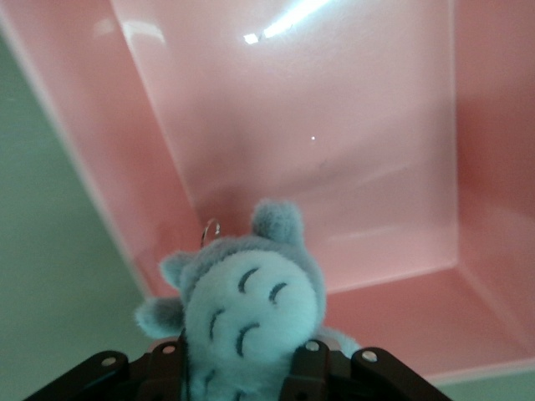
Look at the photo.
Is the gap between the fingertips and the pale striped belly at <251, 310> smaller than 0.02 m? (Y/N) N.
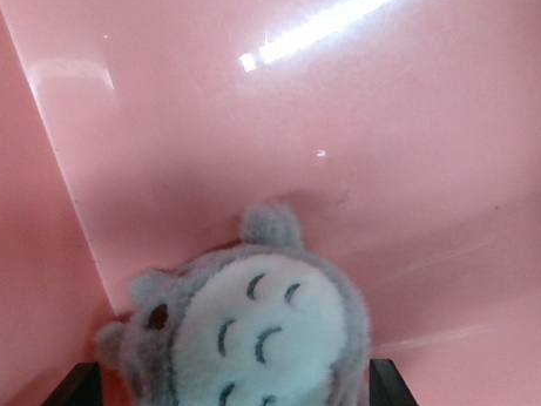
Is the gap between the fingertips and the pink bin at <356, 155> smaller than 0.2 m? (Y/N) Y.
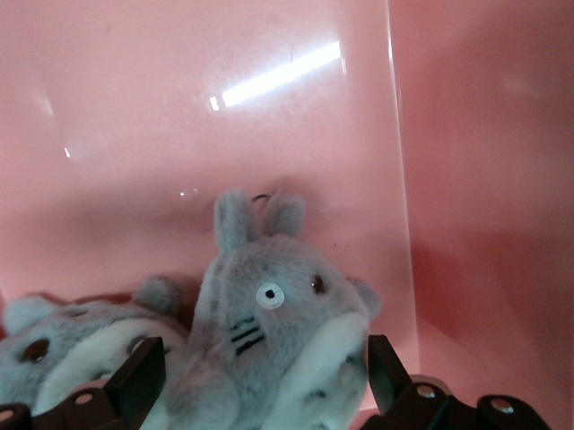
Is the gap between the fingertips and the grey plush toy at <273, 349> smaller than 0.021 m? (Y/N) N.
